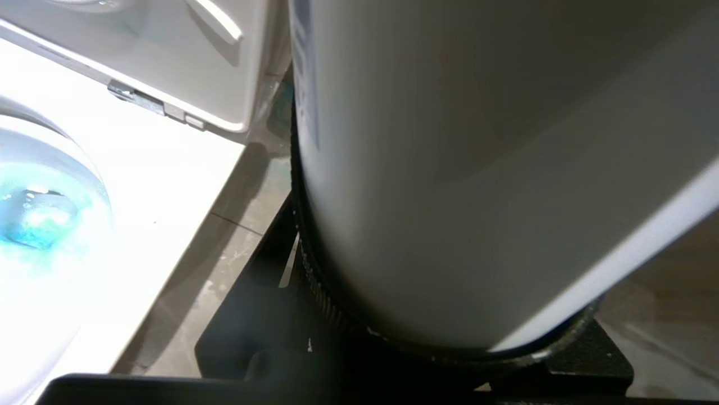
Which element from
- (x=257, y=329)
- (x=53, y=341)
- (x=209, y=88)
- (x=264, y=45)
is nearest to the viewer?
(x=257, y=329)

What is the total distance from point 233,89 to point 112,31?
0.102 metres

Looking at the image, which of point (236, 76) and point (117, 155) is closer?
point (236, 76)

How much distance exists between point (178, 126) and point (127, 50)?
4.02 inches

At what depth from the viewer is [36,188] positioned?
0.492 m

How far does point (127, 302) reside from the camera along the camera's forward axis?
36.7 centimetres

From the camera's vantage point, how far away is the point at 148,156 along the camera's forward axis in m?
0.389

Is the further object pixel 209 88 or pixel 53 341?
pixel 53 341

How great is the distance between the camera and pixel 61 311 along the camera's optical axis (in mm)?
440

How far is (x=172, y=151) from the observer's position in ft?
1.307

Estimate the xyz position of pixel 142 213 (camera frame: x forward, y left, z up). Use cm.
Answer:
(38.1, 23.0, -1.3)

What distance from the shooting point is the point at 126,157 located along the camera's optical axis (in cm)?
38.1

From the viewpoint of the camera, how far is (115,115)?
382mm

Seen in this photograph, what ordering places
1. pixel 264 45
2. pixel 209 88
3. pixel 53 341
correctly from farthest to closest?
pixel 53 341, pixel 209 88, pixel 264 45

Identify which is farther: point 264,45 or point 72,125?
point 72,125

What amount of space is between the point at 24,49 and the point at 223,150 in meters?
0.208

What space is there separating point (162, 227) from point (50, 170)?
0.216m

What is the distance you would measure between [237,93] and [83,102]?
7.09 inches

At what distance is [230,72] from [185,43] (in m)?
0.039

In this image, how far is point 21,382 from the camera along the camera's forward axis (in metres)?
0.393

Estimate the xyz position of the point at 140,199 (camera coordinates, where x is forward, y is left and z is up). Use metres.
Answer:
(0.382, 0.233, 0.002)

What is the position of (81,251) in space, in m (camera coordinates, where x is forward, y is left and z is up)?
(0.476, 0.370, -0.066)

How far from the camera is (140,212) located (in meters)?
0.381
